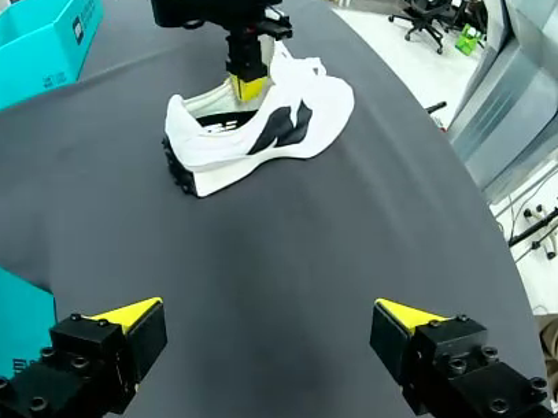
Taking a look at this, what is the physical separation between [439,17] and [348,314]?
312.1 cm

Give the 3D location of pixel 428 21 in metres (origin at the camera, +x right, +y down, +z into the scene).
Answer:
(1.586, -1.929, 2.256)

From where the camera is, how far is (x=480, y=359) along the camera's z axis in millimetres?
65

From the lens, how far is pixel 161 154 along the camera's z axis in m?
0.364

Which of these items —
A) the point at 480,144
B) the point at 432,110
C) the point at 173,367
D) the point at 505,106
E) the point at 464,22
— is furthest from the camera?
the point at 464,22

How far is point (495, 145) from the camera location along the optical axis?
24.00 inches

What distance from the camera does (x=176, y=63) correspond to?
46.6 cm

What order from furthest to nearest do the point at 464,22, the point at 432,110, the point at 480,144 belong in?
the point at 464,22 → the point at 432,110 → the point at 480,144

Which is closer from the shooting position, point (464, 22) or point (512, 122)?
point (512, 122)

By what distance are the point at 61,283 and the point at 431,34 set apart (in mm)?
3395

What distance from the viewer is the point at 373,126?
0.450 metres

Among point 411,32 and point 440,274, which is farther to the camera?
point 411,32

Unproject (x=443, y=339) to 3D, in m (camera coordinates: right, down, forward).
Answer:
(0.050, 0.040, 0.072)

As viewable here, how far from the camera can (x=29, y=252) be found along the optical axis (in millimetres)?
264

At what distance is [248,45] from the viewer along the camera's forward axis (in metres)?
0.249

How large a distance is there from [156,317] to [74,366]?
4.1 cm

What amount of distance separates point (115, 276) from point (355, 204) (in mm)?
306

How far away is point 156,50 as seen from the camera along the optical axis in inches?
19.07

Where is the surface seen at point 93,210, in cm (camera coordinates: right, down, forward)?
(-23.1, 0.4, 31.0)

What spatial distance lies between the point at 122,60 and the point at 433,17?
2.937m

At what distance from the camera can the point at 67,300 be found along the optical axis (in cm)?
25.3

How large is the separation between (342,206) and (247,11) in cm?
25.5

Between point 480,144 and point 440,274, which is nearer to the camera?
point 440,274
